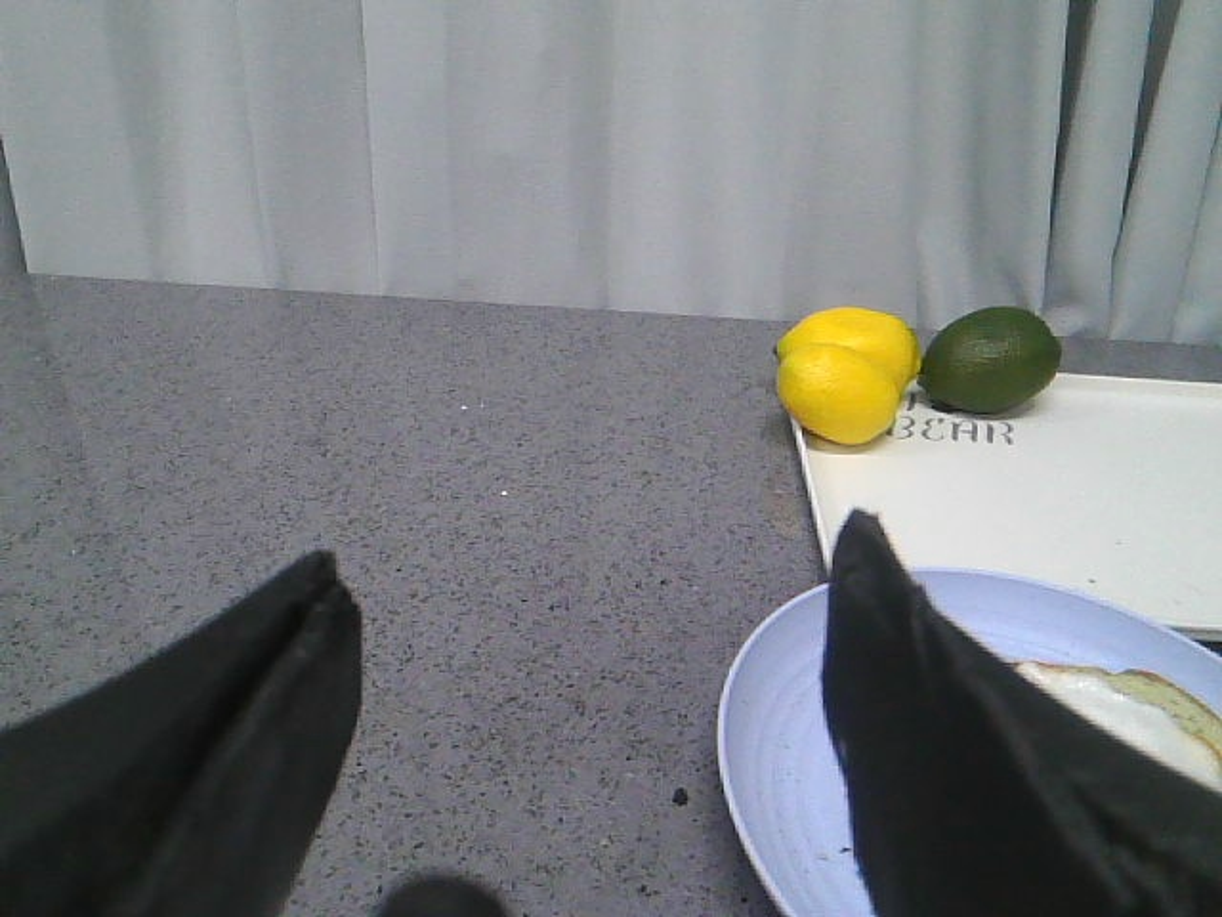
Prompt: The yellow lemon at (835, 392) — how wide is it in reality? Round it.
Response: 5 cm

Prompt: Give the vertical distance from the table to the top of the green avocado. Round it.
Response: 7 cm

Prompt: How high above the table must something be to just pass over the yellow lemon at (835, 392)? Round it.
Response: 6 cm

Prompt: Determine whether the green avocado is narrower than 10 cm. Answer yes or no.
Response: yes

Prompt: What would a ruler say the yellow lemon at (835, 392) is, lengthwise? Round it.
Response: 7 cm

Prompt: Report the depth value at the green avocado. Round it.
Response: 59 cm

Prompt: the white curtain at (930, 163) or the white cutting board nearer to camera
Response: the white cutting board

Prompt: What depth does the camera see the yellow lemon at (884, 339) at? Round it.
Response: 59 cm

